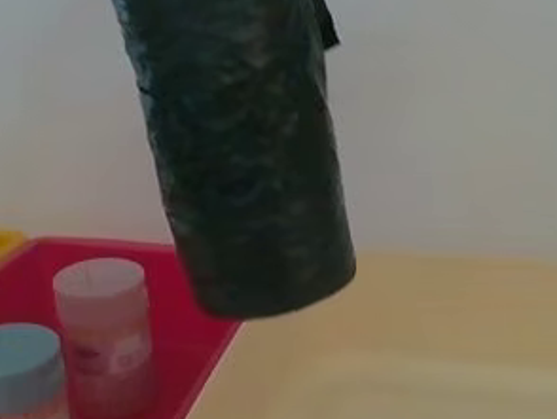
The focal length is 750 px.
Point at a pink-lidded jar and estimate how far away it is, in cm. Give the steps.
Location: (99, 292)
Edges: (96, 260), (119, 418)
Span in the image = sqrt((119 - 96)**2 + (418 - 260)**2) = 160 px
True span ~ 8.9 cm
Distance = focal length * true span / span in the image = 750 * 8.9 / 160 = 41.7 cm
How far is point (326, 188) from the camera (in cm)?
21.2
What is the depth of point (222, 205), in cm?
20.4
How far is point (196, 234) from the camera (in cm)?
21.1
